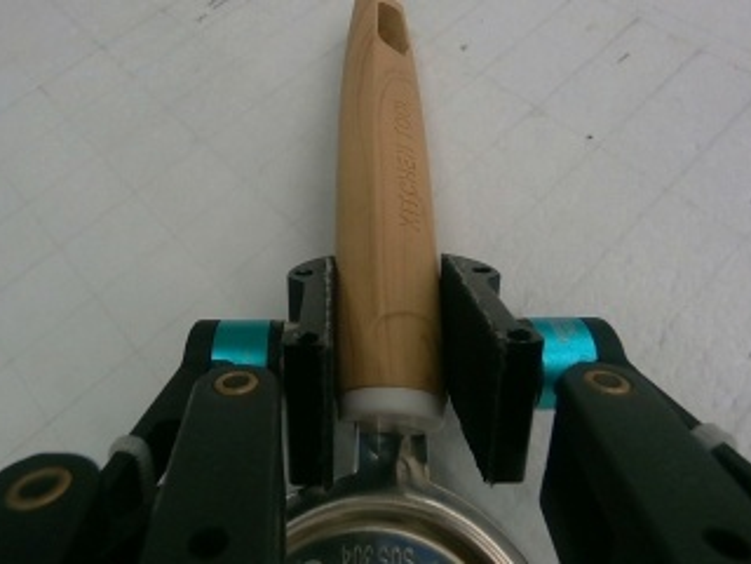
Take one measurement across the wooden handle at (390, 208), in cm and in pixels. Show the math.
Physical size ≈ 1.7 cm
Edge pixels: (339, 210), (430, 208)
Apparent size = √((430 − 339)² + (210 − 208)²) = 91 px
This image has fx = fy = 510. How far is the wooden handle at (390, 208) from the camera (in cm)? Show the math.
Depth = focal length × physical size / apparent size = 510 × 1.7 / 91 = 9.5 cm
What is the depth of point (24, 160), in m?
0.148
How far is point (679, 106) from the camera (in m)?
0.135
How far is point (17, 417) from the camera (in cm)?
11.4
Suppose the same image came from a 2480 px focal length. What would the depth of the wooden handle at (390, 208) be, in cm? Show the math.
Depth = focal length × physical size / apparent size = 2480 × 1.7 / 91 = 46.3 cm
